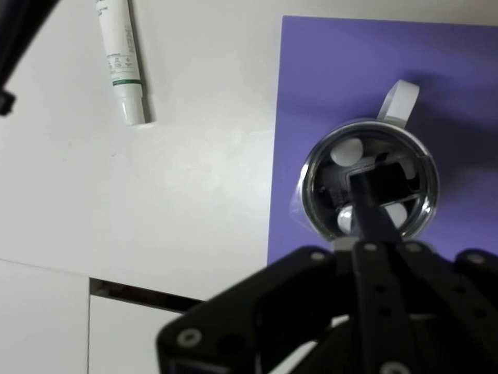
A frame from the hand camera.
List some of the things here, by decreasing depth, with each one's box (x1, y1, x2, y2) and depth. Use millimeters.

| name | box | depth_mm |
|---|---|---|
| white tube | [95, 0, 145, 125] | 318 |
| metal mug | [298, 81, 439, 241] | 236 |

